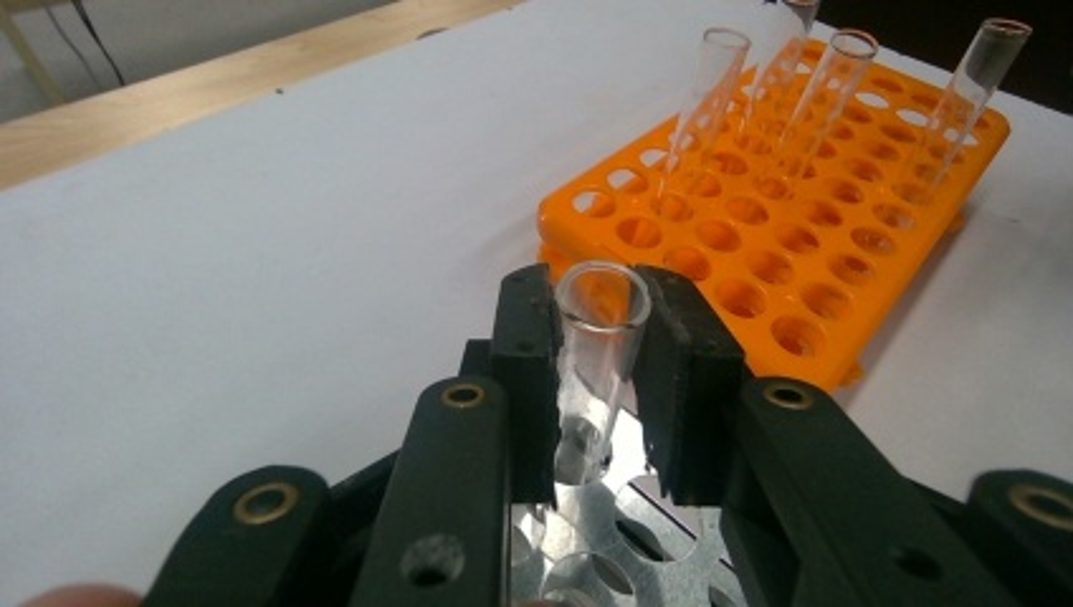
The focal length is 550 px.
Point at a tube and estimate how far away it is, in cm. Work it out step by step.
Pixel: (601, 294)
Endpoints: (602, 261), (602, 469)
Apparent size = 469 - 261 = 208 px
True size ~ 4.0 cm
Depth = focal length * true size / apparent size = 550 * 4.0 / 208 = 10.6 cm
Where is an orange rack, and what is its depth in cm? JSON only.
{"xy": [803, 261], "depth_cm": 20.6}
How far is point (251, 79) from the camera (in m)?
0.386
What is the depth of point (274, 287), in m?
0.244
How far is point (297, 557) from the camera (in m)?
0.053
